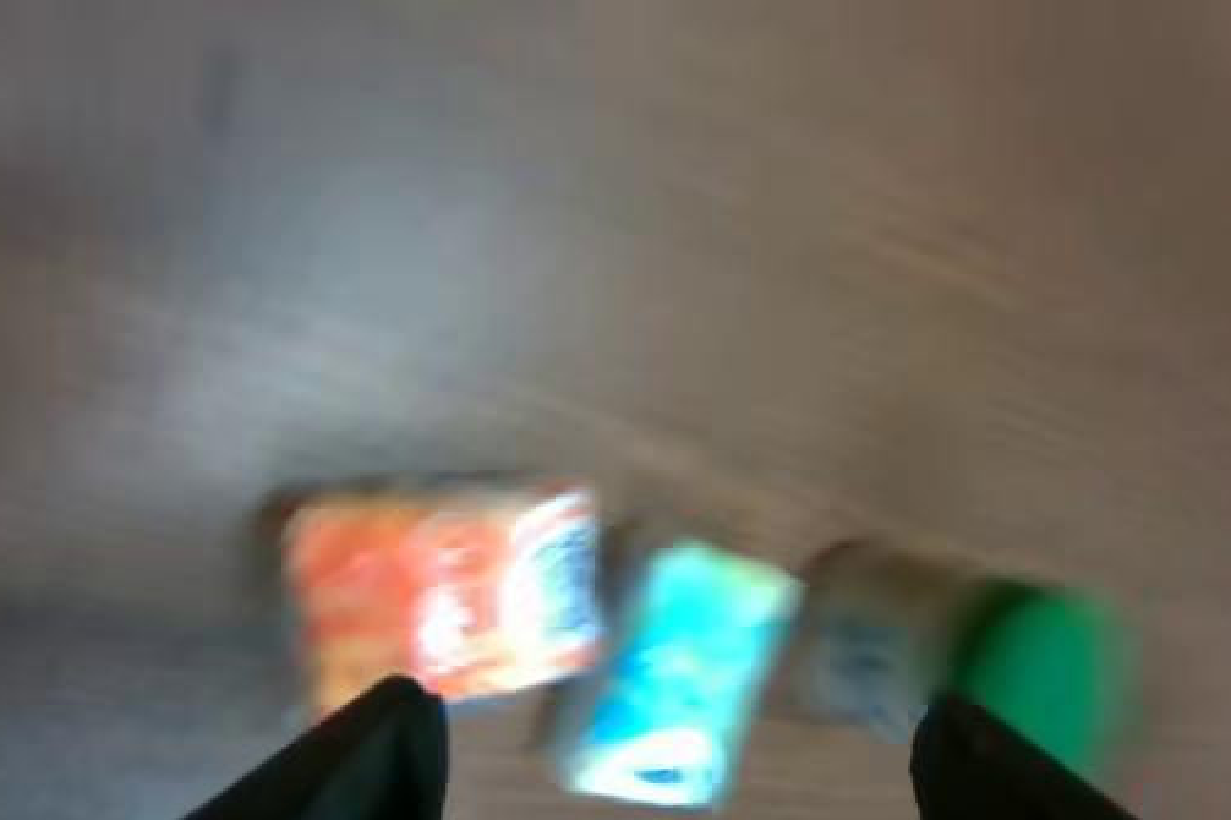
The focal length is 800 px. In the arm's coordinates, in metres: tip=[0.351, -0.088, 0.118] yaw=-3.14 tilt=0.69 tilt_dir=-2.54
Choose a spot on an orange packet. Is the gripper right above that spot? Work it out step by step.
Orange packet: at (446, 588)
Going straight down, the gripper lands at: (415, 555)
Offset right in the image: about 0.006 m
Offset up in the image: about -0.009 m
Image right, in the arm's axes = (cos(yaw), sin(yaw)) = (cos(-3.14), sin(-3.14)) = (-1.000, -0.002)
Image up, in the arm's axes = (-sin(yaw), cos(yaw)) = (0.002, -1.000)
Move = offset right * image right + offset up * image up = 0.006 * (-1.000, -0.002) + (-0.009) * (0.002, -1.000) = (-0.006, 0.009) m
New position = tip + move = (0.351, -0.088) + (-0.006, 0.009) = (0.345, -0.079) m
Length of the move = sqrt((-0.006)^2 + 0.009^2) = 0.011 m
Lined up (within 0.02 m)? 0.011 < 0.02, so yes
